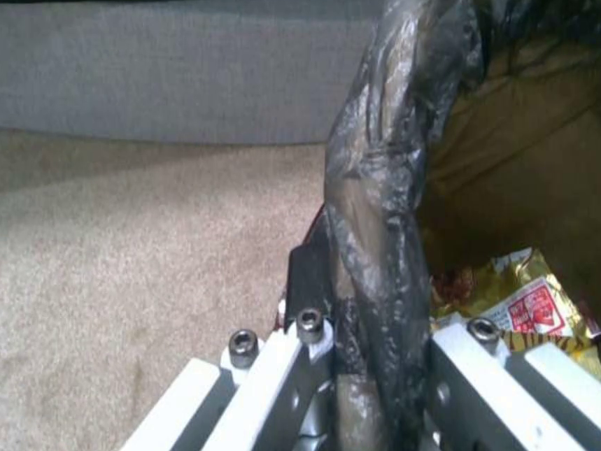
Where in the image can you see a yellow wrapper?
(528, 307)

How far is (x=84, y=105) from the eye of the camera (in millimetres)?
482

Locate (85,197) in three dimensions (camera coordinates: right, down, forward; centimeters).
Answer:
(-30.4, -2.9, 48.4)

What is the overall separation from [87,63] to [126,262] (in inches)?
7.80

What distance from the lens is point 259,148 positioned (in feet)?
1.849

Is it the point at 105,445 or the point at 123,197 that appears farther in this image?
the point at 123,197

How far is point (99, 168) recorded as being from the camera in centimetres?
50.7

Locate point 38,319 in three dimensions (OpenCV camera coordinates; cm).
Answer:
(-31.3, 8.4, 40.8)

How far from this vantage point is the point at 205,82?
470 mm

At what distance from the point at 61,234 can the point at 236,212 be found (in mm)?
231

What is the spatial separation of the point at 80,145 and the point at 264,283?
32.7cm

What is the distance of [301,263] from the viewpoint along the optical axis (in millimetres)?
112

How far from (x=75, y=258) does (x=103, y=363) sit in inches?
4.67

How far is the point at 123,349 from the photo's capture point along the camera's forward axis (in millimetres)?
407

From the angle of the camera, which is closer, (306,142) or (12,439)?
(12,439)

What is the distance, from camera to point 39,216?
1.519 feet

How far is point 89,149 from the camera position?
518mm

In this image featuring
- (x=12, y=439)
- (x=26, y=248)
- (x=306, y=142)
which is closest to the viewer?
(x=12, y=439)
